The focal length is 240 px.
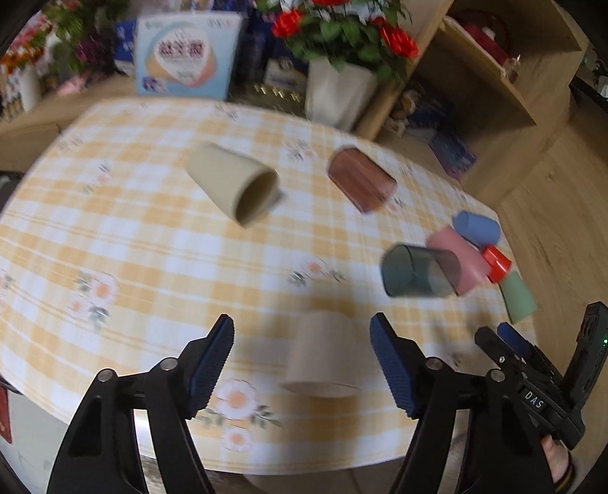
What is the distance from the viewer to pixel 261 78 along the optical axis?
59.7cm

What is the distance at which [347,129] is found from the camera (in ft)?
1.74

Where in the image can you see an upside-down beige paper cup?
(322, 352)

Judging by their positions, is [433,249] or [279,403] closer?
[279,403]

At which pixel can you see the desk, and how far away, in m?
(154, 236), 0.231 m

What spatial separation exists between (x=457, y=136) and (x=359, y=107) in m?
0.47

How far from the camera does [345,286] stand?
0.28 m

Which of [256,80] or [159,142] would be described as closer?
[159,142]

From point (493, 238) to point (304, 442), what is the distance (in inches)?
20.18

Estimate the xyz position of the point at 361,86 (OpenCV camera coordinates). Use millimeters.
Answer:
(119, -332, 406)

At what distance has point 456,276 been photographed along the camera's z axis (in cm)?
26.1

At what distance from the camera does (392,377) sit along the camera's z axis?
0.265 feet

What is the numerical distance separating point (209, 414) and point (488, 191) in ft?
2.81

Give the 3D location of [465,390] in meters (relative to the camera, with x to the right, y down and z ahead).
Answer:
(0.059, 0.051, 0.060)

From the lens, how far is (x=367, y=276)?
293 mm

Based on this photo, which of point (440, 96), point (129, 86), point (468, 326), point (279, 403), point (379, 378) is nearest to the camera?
point (279, 403)

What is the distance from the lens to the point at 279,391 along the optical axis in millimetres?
189

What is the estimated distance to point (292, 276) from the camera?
0.855ft

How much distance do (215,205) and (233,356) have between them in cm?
18.1
